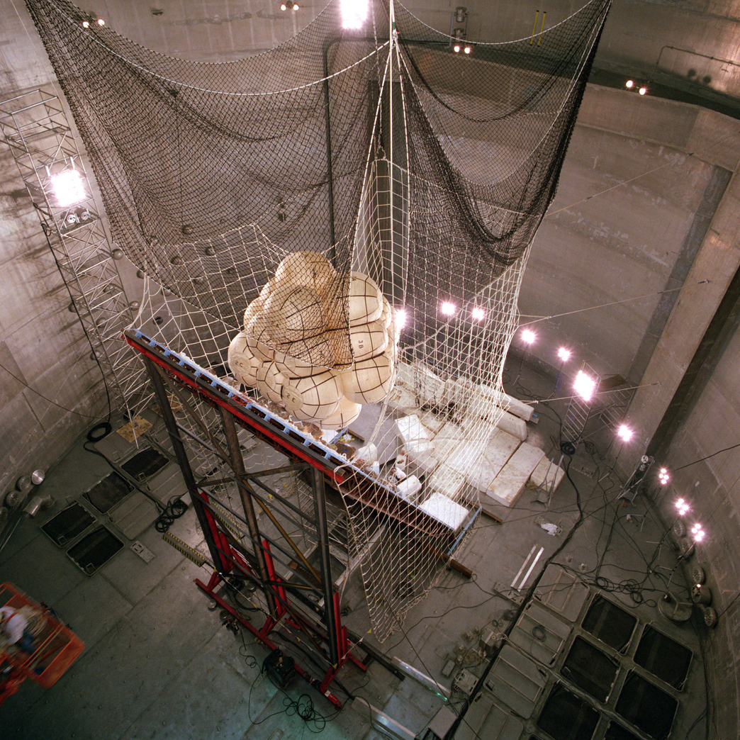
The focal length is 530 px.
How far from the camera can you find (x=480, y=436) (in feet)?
17.0

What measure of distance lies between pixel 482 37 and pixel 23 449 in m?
6.98

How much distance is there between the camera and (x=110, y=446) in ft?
22.3

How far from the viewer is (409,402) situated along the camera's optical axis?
22.1ft

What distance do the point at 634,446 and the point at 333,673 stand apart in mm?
4139

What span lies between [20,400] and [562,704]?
6.26 meters

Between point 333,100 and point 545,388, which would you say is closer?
point 333,100

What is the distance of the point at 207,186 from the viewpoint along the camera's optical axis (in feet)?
19.8

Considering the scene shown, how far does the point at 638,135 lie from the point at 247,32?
4.32 metres

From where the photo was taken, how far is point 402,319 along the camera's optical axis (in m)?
5.65

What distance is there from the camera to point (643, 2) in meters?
4.98

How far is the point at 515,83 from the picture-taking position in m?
5.41

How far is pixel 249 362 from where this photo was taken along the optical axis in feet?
12.9

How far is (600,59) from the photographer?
5586 millimetres

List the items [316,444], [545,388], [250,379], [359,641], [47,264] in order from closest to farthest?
1. [316,444]
2. [250,379]
3. [359,641]
4. [47,264]
5. [545,388]

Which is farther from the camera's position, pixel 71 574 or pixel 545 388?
pixel 545 388

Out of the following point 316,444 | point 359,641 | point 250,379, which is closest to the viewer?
point 316,444

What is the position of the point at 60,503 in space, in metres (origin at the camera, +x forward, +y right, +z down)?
(6.18, -3.59, 1.55)

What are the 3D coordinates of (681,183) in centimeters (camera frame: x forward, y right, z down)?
(512, 300, -180)

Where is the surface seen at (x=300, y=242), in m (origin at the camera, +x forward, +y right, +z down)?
(6.97, -0.92, -1.67)

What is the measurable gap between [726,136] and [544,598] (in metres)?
4.58

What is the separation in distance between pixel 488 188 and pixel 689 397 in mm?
3039

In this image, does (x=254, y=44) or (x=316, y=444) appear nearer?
(x=316, y=444)
